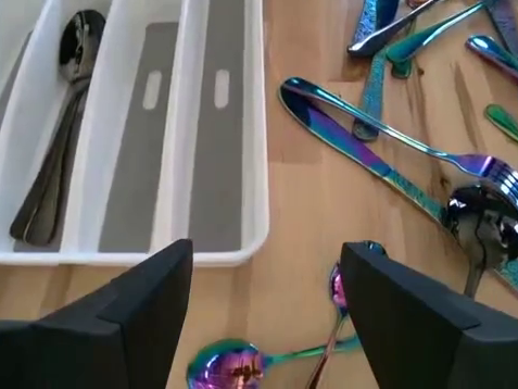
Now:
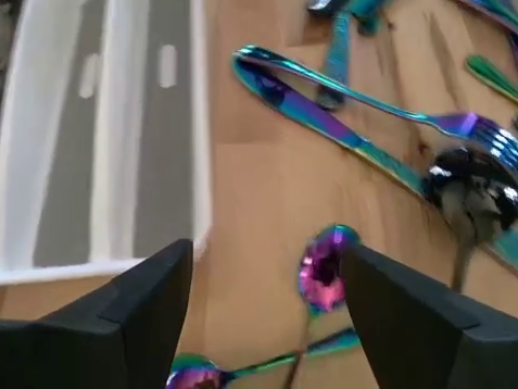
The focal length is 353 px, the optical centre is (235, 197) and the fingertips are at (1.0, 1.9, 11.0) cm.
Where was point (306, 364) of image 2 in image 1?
[334, 357]
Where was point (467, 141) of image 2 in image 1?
[482, 179]
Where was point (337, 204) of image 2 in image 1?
[368, 224]
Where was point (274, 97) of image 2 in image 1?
[315, 125]
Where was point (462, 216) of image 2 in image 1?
[474, 243]
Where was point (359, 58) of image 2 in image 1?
[392, 97]
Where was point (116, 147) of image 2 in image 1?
[178, 156]
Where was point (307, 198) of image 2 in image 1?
[342, 216]
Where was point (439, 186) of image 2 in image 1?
[455, 215]
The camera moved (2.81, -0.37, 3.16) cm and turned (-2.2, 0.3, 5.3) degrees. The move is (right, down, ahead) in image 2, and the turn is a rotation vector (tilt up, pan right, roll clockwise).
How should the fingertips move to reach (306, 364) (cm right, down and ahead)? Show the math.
In image 1: (334, 357)
Lens distortion: small
Without the rotation = (334, 357) rotated by (2.2, -0.3, -5.3) degrees = (344, 331)
Shift in x = 344 - 306 = 38 px
Pixels from centre = 344 - 235 = 109 px
Depth = (focal length * move right - pixels from centre * move ahead) / shift = (353 * 2.81 - 109 * 3.16) / 38 = (991.93 - 344.44) / 38 = 647.49 / 38 = 17.0 cm
Right of the camera = (x - centre x) * depth / focal length = (306 - 235) * 17.0 / 353 = 3.4 cm
Down from the camera = (y - centre y) * depth / focal length = (364 - 197) * 17.0 / 353 = 8.0 cm
From the fingertips = (right, down, depth) - fingertips = (3.4, 8.0, 17.0) - (1.0, 1.9, 11.0) = (2.4, 6.1, 6.0) cm
Is that point where the fingertips would close? no
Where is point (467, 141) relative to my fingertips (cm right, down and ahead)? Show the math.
In image 1: (482, 179)
Lens distortion: small, but the parallax is too slight for a reliable depth
Depth by eye: about 18.6 cm
Right of the camera: about 12.4 cm
Down from the camera: about -3.0 cm
From the fingertips = (right, down, depth) - fingertips = (12.4, -3.0, 18.6) - (1.0, 1.9, 11.0) = (11.4, -4.9, 7.6) cm
Is that point where the fingertips would close? no
